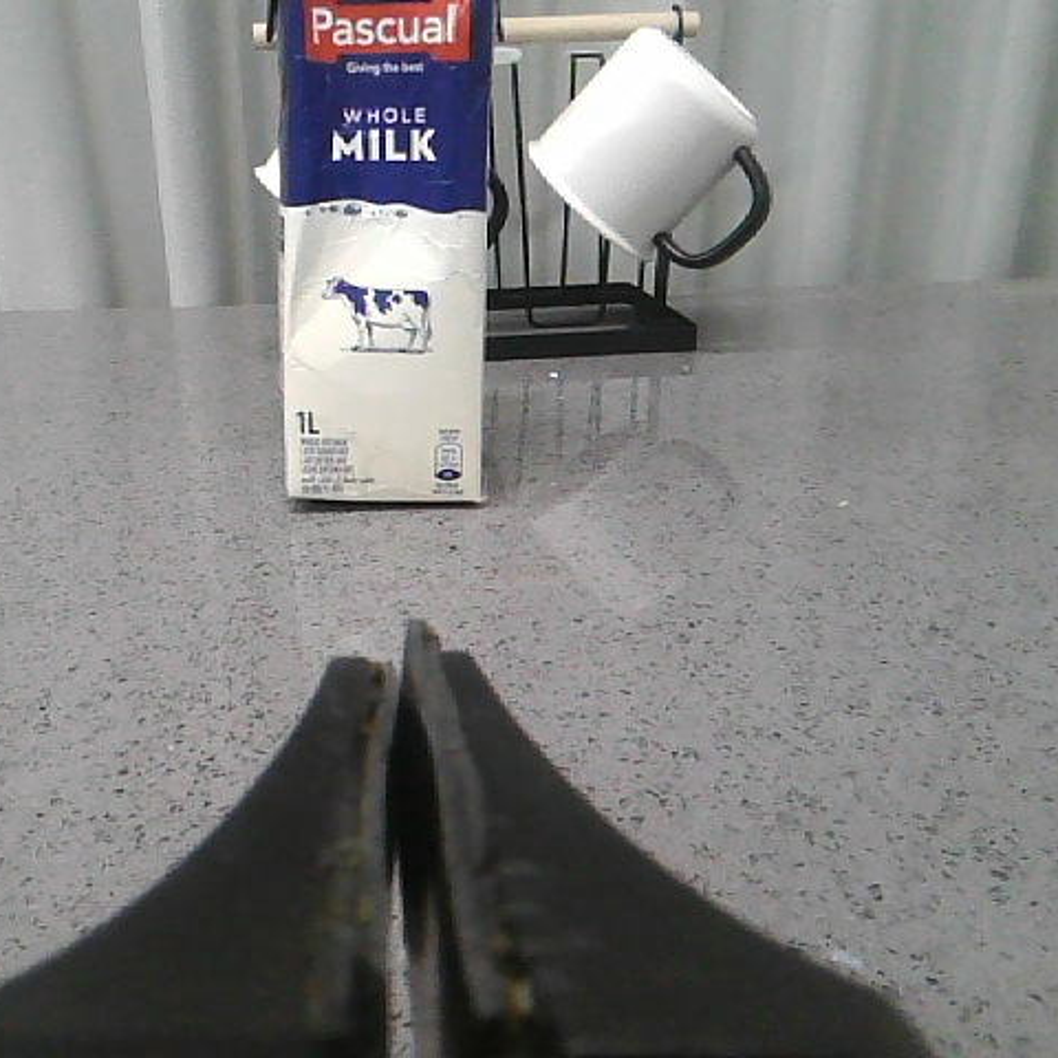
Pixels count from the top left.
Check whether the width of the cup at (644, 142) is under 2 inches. No
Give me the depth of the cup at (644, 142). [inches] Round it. Roughly 21 inches
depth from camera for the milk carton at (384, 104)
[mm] Roughly 360 millimetres
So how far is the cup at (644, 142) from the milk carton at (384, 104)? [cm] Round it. Roughly 23 centimetres
